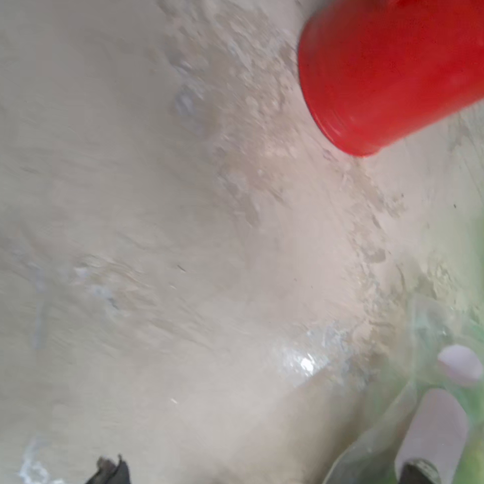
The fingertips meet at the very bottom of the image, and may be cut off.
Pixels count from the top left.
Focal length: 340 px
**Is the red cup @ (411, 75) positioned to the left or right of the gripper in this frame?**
right

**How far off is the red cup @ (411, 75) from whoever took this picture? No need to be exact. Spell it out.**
one hundred sixty-four millimetres

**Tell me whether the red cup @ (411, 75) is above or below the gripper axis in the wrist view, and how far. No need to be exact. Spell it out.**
up one hundred one millimetres

